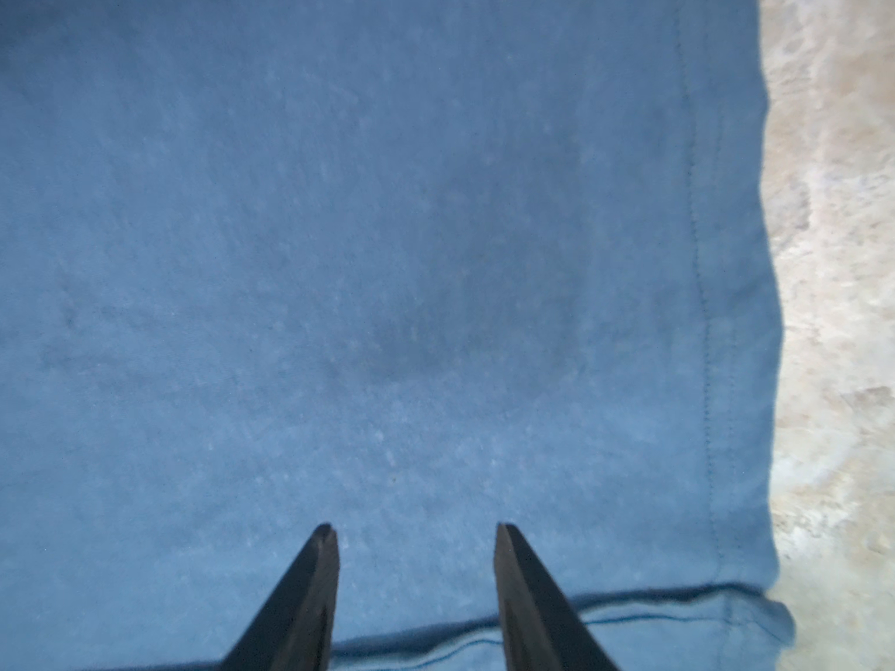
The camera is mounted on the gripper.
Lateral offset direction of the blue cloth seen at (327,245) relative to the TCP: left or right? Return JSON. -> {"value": "left"}
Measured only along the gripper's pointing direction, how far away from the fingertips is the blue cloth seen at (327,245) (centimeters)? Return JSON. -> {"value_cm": 5.4}
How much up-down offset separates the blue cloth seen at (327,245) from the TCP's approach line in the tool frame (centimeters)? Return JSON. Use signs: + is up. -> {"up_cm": 5.3}
